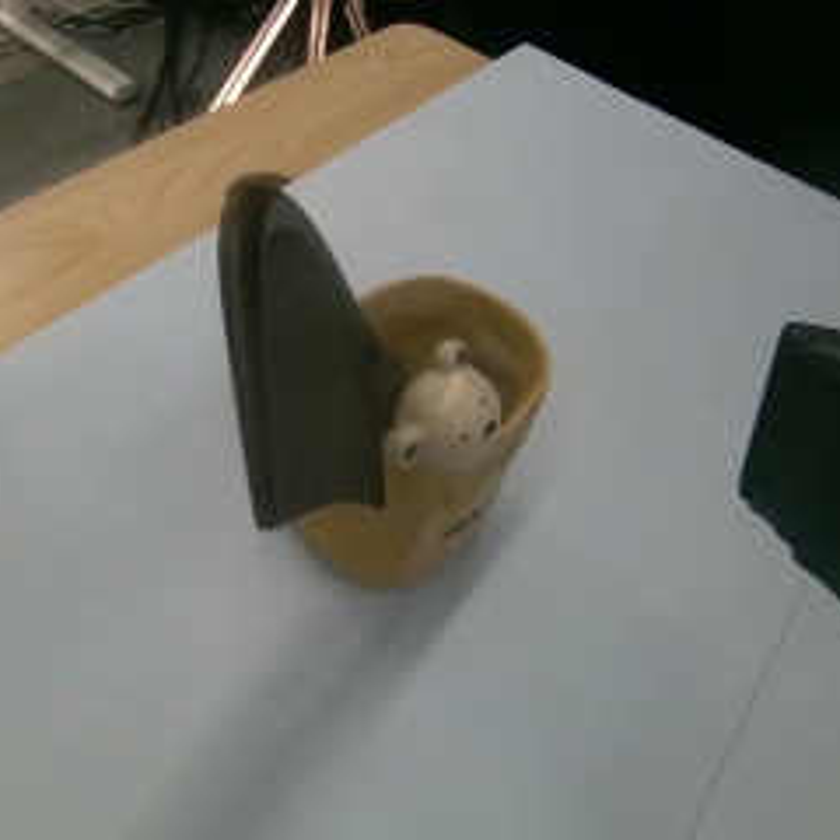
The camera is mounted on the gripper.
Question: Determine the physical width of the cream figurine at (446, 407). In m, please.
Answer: 0.025 meters

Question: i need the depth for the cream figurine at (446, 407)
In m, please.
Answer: 0.194 meters

